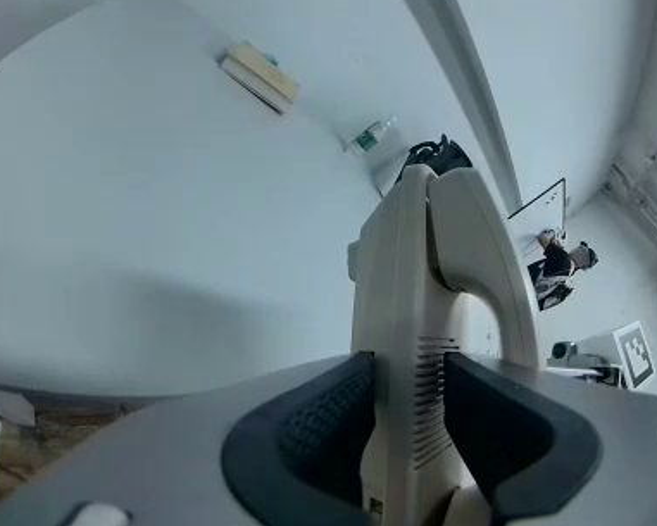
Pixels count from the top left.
- viewer distance to the surface at <295, 356>: 33cm.
- which farther the surface at <633, 126> vs the surface at <499, 288>: The surface at <633, 126>.
- the surface at <595, 400> camera distance: 5cm.
- distant one of the surface at <331, 287>, the surface at <644, 202>: The surface at <644, 202>.
- the surface at <252, 59> z distance from camera: 61cm.
